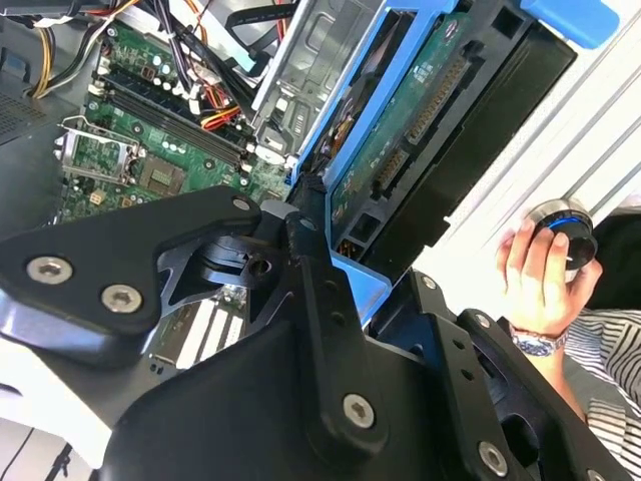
the silver cage near (x=313, y=61) z-depth: 228 mm
deeper of the spot at (x=248, y=366) and the disk near (x=403, y=139): the disk near (x=403, y=139)
Euclidean distance the silver cage near (x=313, y=61) to the spot at (x=632, y=153): 371 mm
Distance (the spot at (x=95, y=184), the disk near (x=403, y=139)): 400 mm
